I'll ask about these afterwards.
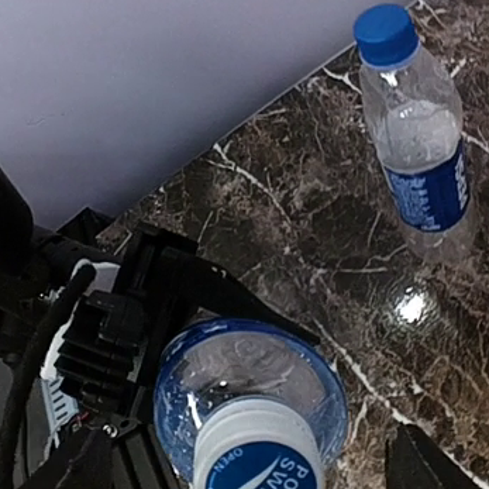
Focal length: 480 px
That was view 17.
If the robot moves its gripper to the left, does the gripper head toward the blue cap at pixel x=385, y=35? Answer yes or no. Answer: No.
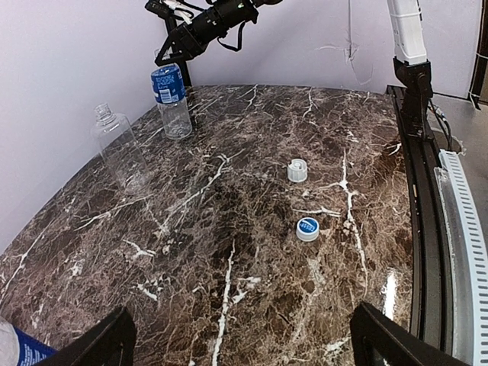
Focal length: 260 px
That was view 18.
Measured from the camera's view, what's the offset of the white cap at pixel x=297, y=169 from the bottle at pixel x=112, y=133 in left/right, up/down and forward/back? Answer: 298 mm right, then 58 mm down, then 26 mm forward.
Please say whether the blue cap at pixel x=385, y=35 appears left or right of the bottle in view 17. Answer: Right.
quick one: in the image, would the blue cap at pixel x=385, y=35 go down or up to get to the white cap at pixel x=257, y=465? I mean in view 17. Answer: Down.
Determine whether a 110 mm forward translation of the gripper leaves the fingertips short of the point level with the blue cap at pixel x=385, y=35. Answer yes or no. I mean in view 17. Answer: Yes.
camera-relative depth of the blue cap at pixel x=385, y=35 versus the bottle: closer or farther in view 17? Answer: Farther.
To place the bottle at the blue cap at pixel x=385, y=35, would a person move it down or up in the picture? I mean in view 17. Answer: Up.
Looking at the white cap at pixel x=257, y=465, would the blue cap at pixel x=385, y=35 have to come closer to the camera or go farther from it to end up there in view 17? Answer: Closer.
